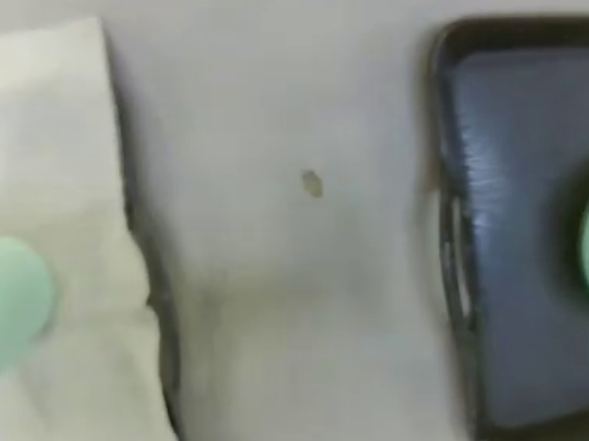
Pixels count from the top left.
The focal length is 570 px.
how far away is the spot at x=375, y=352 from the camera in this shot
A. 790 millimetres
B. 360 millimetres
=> B
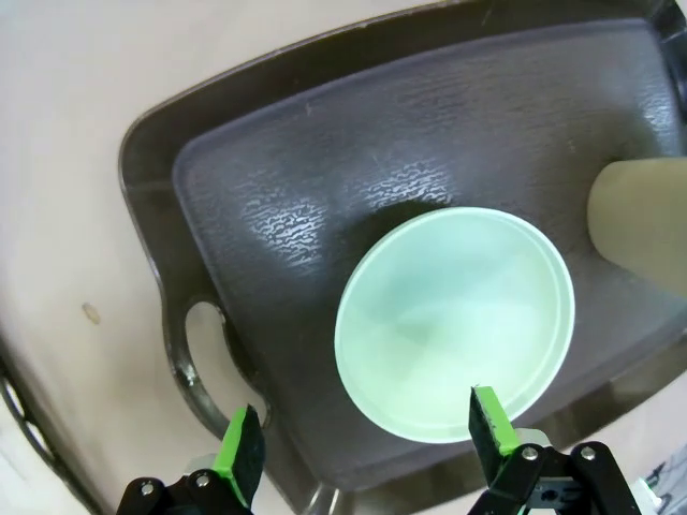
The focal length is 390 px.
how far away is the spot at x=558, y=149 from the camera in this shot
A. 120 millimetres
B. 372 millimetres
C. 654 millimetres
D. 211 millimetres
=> D
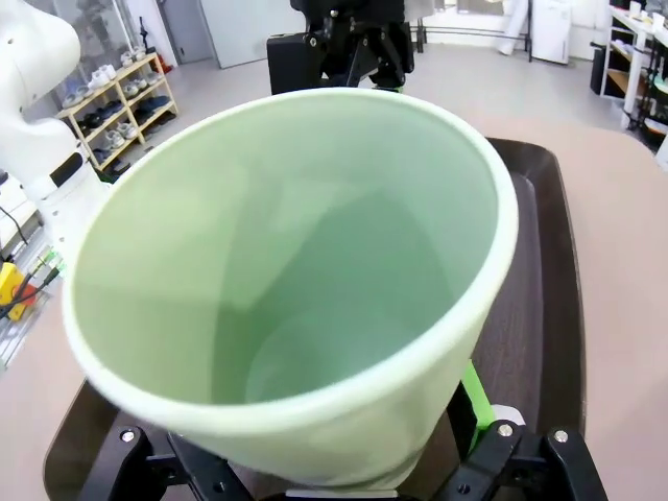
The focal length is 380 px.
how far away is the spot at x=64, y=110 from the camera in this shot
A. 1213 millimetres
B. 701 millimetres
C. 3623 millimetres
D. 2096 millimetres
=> D
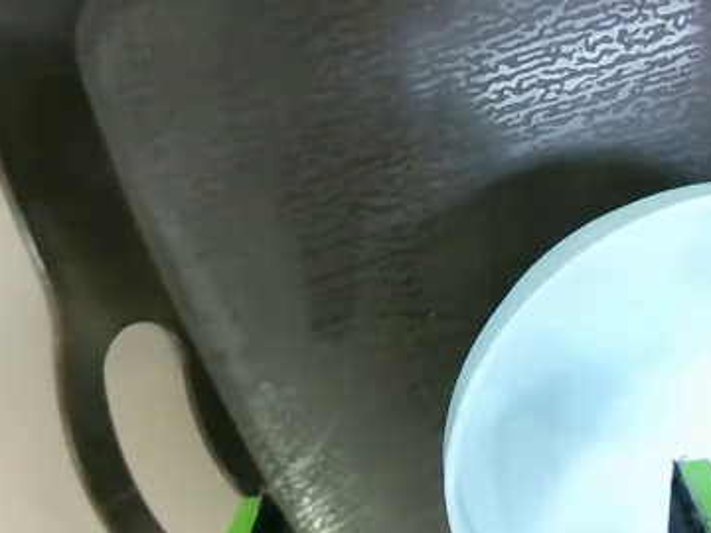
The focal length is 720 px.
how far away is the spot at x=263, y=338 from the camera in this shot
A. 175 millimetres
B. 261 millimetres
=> A
